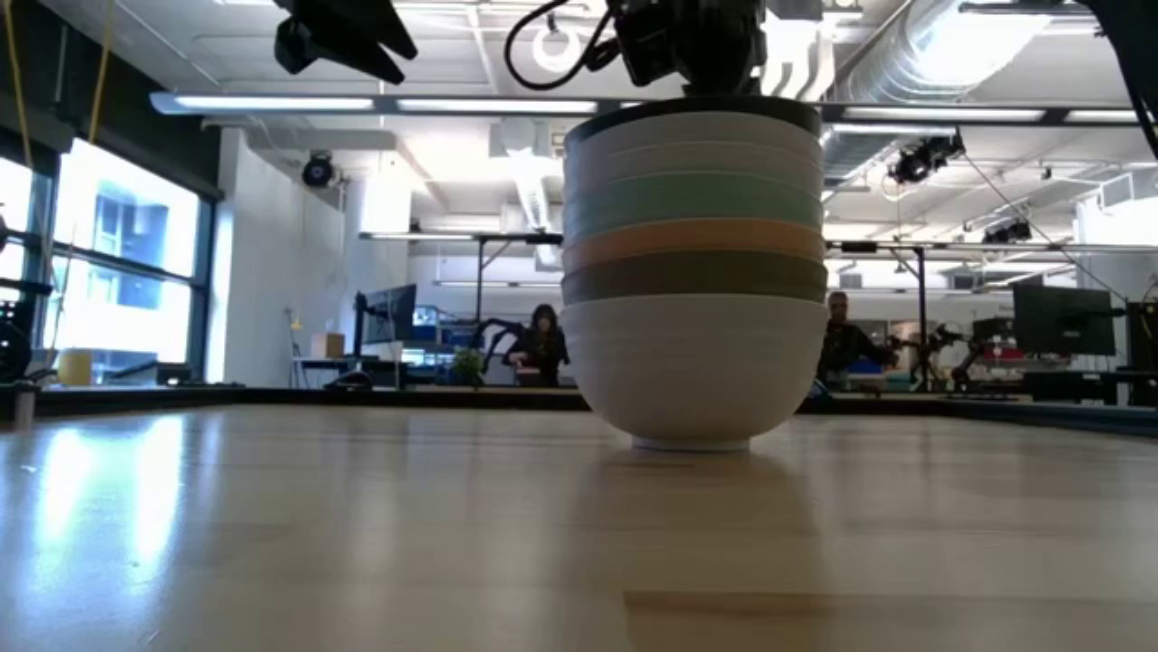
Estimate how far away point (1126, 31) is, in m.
0.41
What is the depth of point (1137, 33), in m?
0.40
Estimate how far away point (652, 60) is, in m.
0.48
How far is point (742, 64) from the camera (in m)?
0.42
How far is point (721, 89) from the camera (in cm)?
42.5
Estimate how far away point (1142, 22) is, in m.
0.40
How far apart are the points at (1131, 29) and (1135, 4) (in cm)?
1.7
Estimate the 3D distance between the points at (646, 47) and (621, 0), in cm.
4.0
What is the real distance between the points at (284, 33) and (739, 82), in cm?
36.8
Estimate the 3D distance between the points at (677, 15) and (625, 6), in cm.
4.0
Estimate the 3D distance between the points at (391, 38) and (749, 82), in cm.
27.3
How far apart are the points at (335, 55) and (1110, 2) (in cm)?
57.4
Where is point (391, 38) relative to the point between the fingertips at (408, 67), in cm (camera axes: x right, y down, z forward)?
-0.3, -0.8, -3.2
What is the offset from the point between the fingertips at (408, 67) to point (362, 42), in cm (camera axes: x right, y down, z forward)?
-3.8, -2.3, 0.5
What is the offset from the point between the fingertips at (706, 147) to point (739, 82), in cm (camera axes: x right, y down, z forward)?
2.1, -4.3, -1.0
